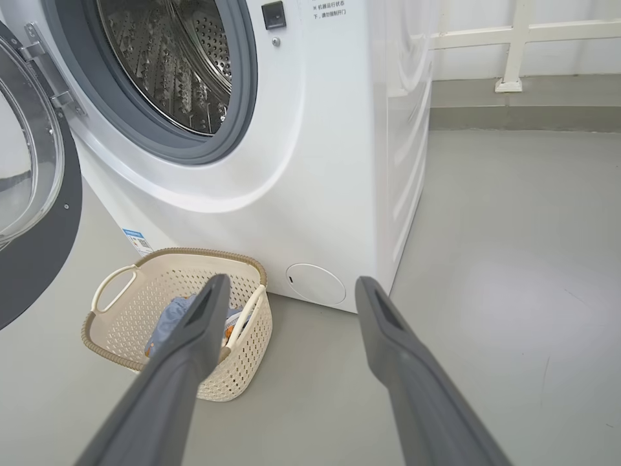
### how far the darker grey skirting at [554, 120] from the spot at [599, 37]
around 22.7 cm

### Which is at a greater distance from the camera, the white railing at [515, 48] or the smooth grey floor at [548, 292]?
the white railing

### Does the darker grey skirting at [554, 120] lie beyond 64 cm of the camera?
yep

### How far is the spot at [284, 377] from me, looking through this camera?
around 50.1 cm

### How far into the scene is the spot at [480, 169], counting from the camera?
around 83.1 cm

